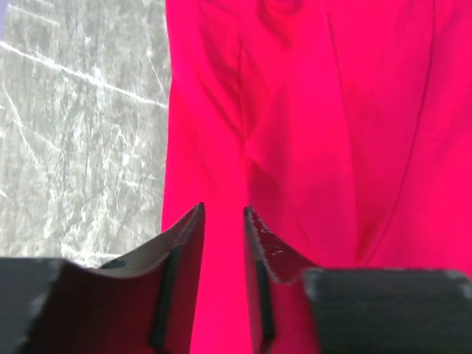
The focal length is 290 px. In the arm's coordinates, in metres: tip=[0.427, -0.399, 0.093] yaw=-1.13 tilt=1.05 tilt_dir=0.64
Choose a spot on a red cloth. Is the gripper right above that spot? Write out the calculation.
Red cloth: pixel (321, 113)
Spot straight below the gripper: (255, 215)
Offset right in the picture ≈ 0.049 m
Offset up in the picture ≈ 0.068 m
Picture right, in the arm's axes = (cos(yaw), sin(yaw)) = (cos(-1.13), sin(-1.13)) = (0.427, -0.904)
Picture up, in the arm's axes = (-sin(yaw), cos(yaw)) = (0.904, 0.427)
Move = offset right * picture right + offset up * picture up = 0.049 * (0.427, -0.904) + 0.068 * (0.904, 0.427) = (0.082, -0.015) m
New position = tip + move = (0.427, -0.399) + (0.082, -0.015) = (0.509, -0.414) m
Distance to move = sqrt(0.082^2 + (-0.015)^2) = 0.083 m
Lined up (within 0.02 m)? 0.083 >= 0.02, so no
